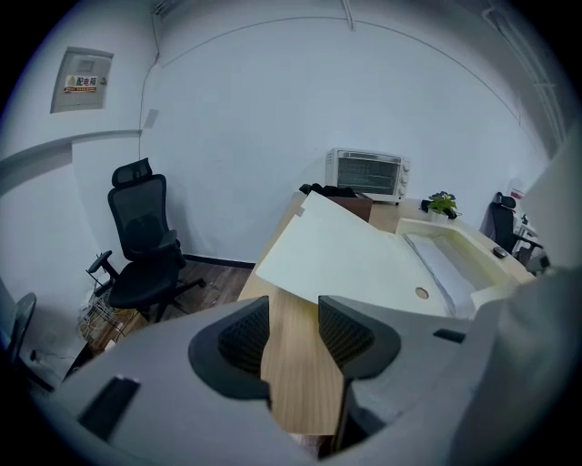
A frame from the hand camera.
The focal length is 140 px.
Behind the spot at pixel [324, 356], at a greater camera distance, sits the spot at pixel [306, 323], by 0.038 m.
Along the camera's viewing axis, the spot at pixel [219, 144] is 0.819 m out.
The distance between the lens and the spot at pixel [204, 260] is 1.394 m.
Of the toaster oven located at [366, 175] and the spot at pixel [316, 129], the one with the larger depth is the spot at pixel [316, 129].
